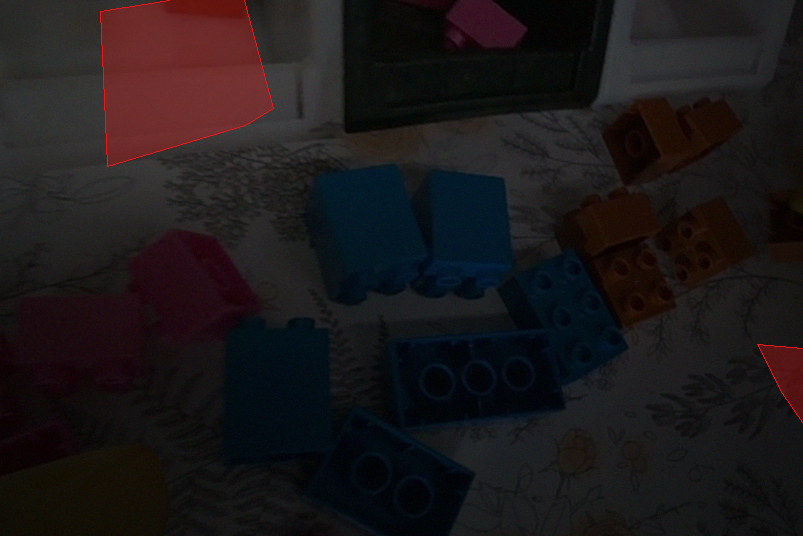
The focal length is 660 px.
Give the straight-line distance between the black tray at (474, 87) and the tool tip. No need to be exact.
20 centimetres
